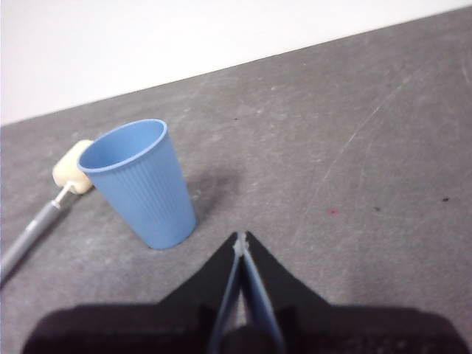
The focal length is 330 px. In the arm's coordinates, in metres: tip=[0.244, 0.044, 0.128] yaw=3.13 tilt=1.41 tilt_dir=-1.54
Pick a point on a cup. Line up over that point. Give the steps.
Cup: pixel (140, 181)
Where the gripper would land: below the picture
Offset right in the picture ≈ -0.094 m
Offset up in the picture ≈ 0.129 m
Picture right, in the arm's axes = (cos(yaw), sin(yaw)) = (cos(3.13), sin(3.13)) = (-1.000, 0.012)
Picture up, in the arm's axes = (-sin(yaw), cos(yaw)) = (-0.012, -1.000)
Move = offset right * picture right + offset up * picture up = -0.094 * (-1.000, 0.012) + 0.129 * (-0.012, -1.000) = (0.092, -0.130) m
Goal = tip + move = (0.244, 0.044) + (0.092, -0.130) = (0.336, -0.086) m
Distance to move = sqrt(0.092^2 + (-0.130)^2) = 0.159 m
Already lined up (within 0.02 m)? 0.159 >= 0.02, so no
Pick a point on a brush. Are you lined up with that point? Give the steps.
Brush: pixel (51, 203)
Where the gripper would land: below the picture
Offset right in the picture ≈ -0.272 m
Offset up in the picture ≈ 0.244 m
Picture right, in the arm's axes = (cos(yaw), sin(yaw)) = (cos(3.13), sin(3.13)) = (-1.000, 0.012)
Picture up, in the arm's axes = (-sin(yaw), cos(yaw)) = (-0.012, -1.000)
Move = offset right * picture right + offset up * picture up = -0.272 * (-1.000, 0.012) + 0.244 * (-0.012, -1.000) = (0.269, -0.247) m
Goal = tip + move = (0.244, 0.044) + (0.269, -0.247) = (0.513, -0.203) m
Distance to move = sqrt(0.269^2 + (-0.247)^2) = 0.365 m
Lined up (within 0.02 m)? 0.365 >= 0.02, so no
